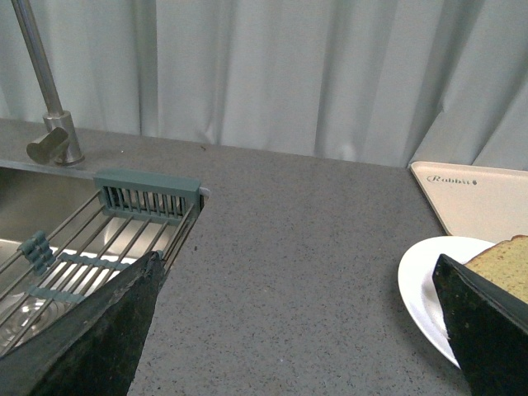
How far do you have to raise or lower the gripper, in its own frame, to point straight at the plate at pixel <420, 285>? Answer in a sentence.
The up/down offset of the plate at pixel <420, 285> from the tool axis, in the gripper's own frame, is 21.6 cm down.
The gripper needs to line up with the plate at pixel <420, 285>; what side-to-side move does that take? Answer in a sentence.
Compared with the fingertips, the plate at pixel <420, 285> sits off to the side by 17.9 cm right.
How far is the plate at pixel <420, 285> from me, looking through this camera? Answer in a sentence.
Looking through the camera, the plate at pixel <420, 285> is about 39.4 cm away.
